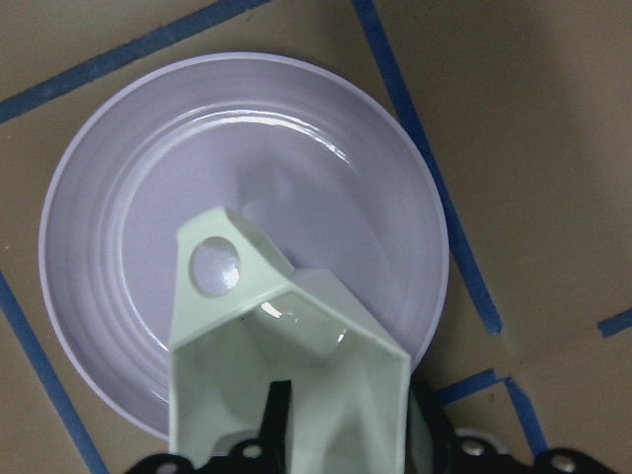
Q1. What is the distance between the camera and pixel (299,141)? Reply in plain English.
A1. The estimated depth of pixel (299,141) from the camera is 23.8 centimetres.

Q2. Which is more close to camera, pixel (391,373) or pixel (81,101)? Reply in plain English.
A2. In this photo, of pixel (391,373) and pixel (81,101), the one closer to the camera is pixel (391,373).

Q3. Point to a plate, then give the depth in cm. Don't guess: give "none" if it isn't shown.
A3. (295,147), 23.8 centimetres

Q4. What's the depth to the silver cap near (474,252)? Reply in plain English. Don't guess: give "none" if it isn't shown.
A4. none

